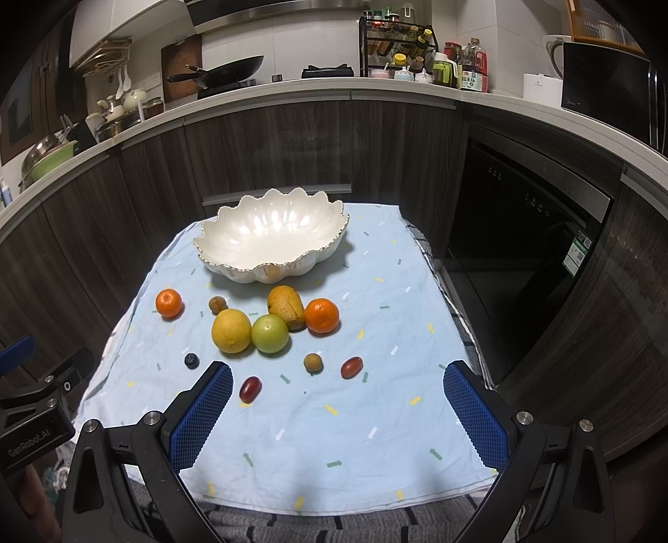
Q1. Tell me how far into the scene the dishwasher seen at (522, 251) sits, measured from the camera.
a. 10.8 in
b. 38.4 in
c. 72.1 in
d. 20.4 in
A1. d

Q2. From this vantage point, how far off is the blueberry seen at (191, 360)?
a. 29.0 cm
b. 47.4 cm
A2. a

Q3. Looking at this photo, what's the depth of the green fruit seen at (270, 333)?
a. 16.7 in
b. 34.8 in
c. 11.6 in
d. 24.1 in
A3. c

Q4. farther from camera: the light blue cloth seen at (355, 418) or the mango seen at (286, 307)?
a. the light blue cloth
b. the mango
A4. b

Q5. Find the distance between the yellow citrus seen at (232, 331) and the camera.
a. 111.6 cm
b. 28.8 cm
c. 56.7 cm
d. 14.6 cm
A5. b

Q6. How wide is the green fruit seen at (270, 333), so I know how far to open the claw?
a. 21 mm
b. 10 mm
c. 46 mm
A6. c

